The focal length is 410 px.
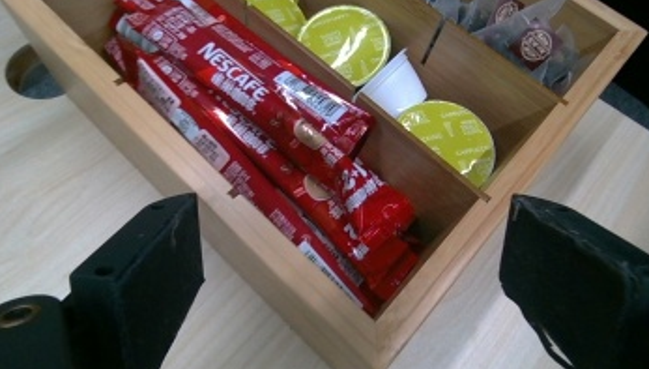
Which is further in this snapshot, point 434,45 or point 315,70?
point 434,45

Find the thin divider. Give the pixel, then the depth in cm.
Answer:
(389,148), 18.6 cm

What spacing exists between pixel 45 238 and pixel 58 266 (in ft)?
0.059

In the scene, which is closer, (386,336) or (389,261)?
(386,336)

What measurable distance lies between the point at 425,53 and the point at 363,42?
3.5 cm

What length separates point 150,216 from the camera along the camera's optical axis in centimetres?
8.4

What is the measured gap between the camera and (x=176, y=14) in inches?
7.26

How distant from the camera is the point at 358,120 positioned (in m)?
0.177

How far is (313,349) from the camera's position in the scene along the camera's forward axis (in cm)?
19.4

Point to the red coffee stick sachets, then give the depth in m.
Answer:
[277, 141], 0.165 m

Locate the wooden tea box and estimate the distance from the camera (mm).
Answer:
(296, 281), 139 mm

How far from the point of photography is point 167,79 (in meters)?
0.165

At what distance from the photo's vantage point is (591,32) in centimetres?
22.7

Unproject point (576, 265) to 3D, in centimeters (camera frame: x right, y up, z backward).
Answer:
(4.6, -1.5, -7.4)

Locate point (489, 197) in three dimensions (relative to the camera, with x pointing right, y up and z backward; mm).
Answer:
(66, -5, -162)

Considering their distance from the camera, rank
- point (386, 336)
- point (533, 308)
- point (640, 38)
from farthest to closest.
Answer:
point (640, 38), point (386, 336), point (533, 308)

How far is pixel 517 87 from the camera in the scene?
0.203 meters

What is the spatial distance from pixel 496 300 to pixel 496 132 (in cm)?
9.3

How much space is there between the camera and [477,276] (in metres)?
0.228

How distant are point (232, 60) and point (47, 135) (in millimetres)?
140
